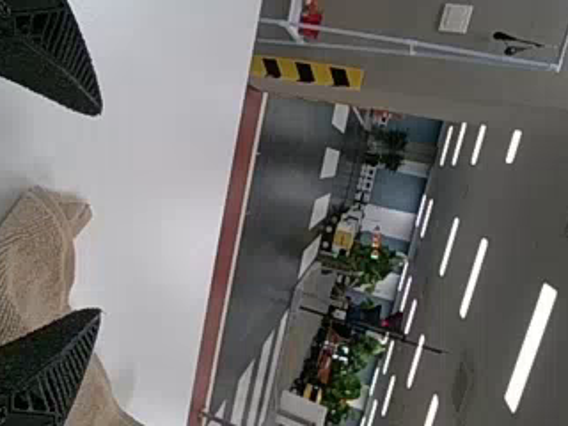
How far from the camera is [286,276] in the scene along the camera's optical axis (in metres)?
5.80

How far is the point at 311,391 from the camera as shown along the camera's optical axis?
9.09 m

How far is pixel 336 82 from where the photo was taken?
2.05 metres

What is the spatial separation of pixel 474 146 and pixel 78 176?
9.04 m

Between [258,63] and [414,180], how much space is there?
12.04 metres

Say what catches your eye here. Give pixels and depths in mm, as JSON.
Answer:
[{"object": "towel", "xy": [23, 258], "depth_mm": 227}]

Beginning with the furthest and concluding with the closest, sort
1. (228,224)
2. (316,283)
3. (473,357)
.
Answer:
(316,283)
(473,357)
(228,224)

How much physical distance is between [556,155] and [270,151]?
3170 millimetres

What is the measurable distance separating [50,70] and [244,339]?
429.9cm

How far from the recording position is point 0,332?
212 millimetres

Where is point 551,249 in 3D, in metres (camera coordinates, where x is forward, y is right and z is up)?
(3.952, 2.605, -0.356)

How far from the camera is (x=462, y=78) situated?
6.199 feet

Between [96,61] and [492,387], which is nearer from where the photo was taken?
[96,61]

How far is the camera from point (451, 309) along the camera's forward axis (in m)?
6.76

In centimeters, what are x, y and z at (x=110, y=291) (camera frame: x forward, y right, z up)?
(35.7, -16.7, -7.6)

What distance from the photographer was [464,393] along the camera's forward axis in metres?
5.20

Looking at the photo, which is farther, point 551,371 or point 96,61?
point 551,371

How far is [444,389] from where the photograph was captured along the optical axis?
5999 millimetres
